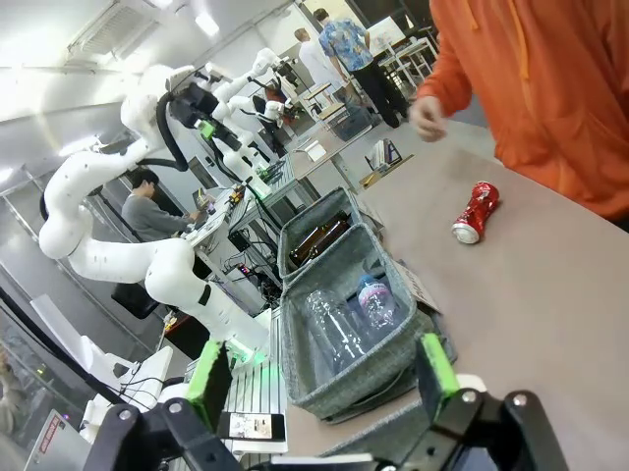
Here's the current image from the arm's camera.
Could you check if the spot at (394, 177) is closer to the camera than 200 centimetres? Answer in JSON.
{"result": true}
Could you check if the spot at (239, 418) is closer to the camera than 40 centimetres? Answer in JSON.
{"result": false}
Could you check if the spot at (511, 211) is closer to the camera than 120 centimetres? Answer in JSON.
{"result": true}
Could you check if the spot at (64, 71) is closer to the camera than 410 centimetres? Answer in JSON.
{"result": true}
Could you check if the spot at (14, 249) is closer to the camera than 200 centimetres? Answer in JSON.
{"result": false}
